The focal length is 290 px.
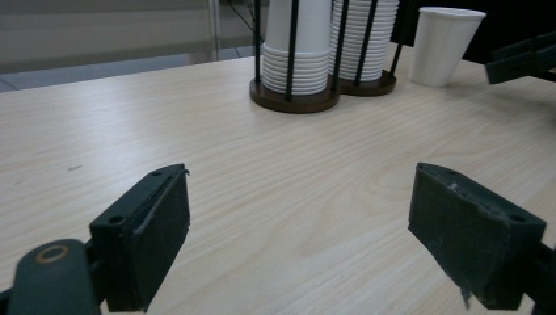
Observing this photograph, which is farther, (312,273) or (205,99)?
(205,99)

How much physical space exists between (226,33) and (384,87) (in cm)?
151.5

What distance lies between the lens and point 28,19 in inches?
46.56

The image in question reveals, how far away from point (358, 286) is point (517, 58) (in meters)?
0.308

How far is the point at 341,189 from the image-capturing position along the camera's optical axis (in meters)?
0.203

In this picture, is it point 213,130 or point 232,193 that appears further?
point 213,130

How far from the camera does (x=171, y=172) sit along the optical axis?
0.089m

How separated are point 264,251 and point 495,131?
0.279 metres

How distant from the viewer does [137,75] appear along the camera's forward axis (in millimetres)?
372

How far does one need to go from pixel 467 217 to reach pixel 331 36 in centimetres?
30.4

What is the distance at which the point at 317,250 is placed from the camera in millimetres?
158

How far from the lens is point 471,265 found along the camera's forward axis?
7.1 centimetres

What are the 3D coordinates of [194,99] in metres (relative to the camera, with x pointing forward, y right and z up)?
(0.319, -0.093, 0.066)

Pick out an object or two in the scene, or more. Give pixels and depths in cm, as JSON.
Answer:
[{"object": "holder", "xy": [295, 100], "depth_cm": 29.9}, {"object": "cup", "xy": [447, 45], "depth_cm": 36.1}]

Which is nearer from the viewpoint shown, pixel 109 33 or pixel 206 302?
pixel 206 302

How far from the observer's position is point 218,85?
1.165ft

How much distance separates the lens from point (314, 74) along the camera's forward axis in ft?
0.987

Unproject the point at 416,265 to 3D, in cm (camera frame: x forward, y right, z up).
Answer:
(15.3, 7.5, -5.8)
